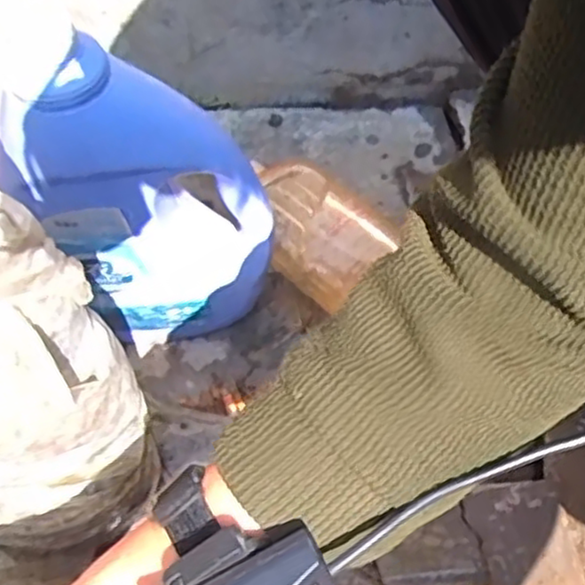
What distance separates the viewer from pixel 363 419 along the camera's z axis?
0.28 metres

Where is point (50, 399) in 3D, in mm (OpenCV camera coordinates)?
(-100, 46, 312)

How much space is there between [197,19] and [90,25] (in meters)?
0.10

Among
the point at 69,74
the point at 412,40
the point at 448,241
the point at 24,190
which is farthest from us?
the point at 412,40

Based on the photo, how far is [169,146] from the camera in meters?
0.46

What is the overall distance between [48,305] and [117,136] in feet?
0.52

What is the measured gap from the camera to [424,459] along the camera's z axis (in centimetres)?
27.6

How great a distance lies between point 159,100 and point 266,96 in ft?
1.15

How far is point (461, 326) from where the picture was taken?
274 mm

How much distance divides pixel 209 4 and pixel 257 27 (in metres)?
0.05

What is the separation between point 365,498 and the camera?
27.7 cm

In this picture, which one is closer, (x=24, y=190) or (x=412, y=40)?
(x=24, y=190)

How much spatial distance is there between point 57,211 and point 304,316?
0.24 m

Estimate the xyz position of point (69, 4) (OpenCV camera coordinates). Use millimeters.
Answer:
(-209, -277, 723)

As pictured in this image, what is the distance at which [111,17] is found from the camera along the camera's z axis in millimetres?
728

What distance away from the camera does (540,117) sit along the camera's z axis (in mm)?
230

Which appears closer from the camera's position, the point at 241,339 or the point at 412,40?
the point at 241,339

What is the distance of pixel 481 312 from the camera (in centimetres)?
27.2

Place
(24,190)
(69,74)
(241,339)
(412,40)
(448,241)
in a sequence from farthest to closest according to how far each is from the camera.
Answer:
(412,40), (241,339), (24,190), (69,74), (448,241)

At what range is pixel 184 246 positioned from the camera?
55.1 cm

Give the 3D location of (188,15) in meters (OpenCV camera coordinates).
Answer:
(-0.097, -0.274, 0.726)

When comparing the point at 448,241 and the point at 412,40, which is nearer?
the point at 448,241

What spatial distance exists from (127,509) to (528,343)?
0.32 metres
